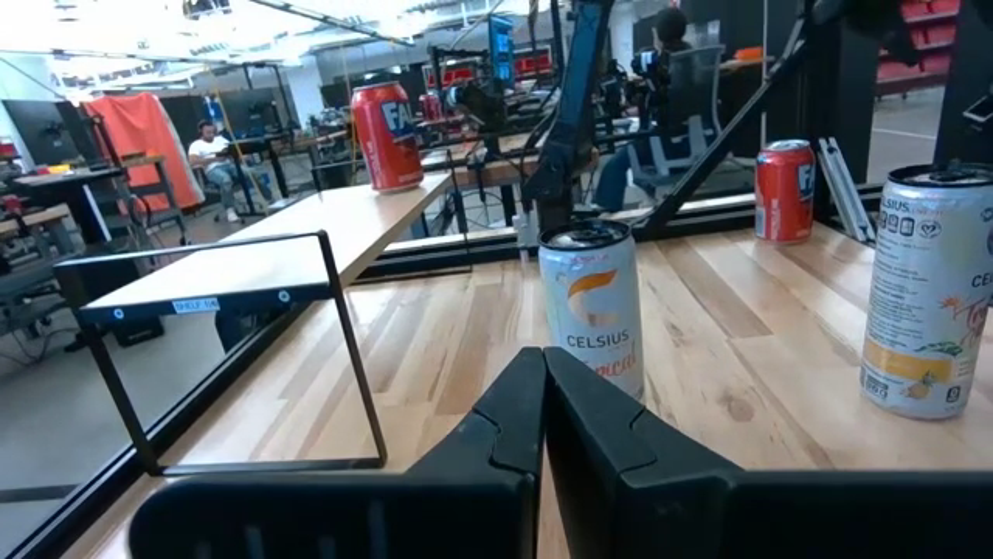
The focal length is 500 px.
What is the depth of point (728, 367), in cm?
41.7
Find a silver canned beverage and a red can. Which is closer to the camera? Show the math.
Silver canned beverage: at (587, 249), depth ≈ 27.9 cm
Red can: at (380, 107), depth ≈ 57.5 cm
Depths: 27.9 < 57.5
Answer: silver canned beverage
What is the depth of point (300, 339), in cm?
61.2
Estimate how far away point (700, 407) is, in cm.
37.6
